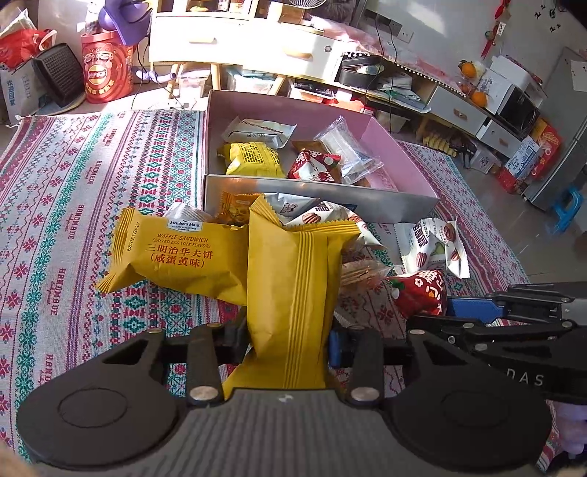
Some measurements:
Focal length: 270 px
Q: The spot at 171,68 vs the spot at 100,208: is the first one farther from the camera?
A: yes
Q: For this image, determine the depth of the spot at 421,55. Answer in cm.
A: 110.3 centimeters
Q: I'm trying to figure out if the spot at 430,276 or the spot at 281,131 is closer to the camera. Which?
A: the spot at 430,276
